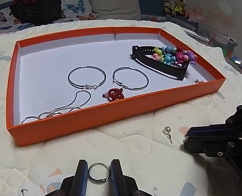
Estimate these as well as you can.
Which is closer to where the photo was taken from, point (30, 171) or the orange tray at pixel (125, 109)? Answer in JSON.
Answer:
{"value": "point (30, 171)"}
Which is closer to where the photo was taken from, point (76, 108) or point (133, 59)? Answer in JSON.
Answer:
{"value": "point (76, 108)"}
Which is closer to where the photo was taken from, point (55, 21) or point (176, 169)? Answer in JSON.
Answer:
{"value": "point (176, 169)"}
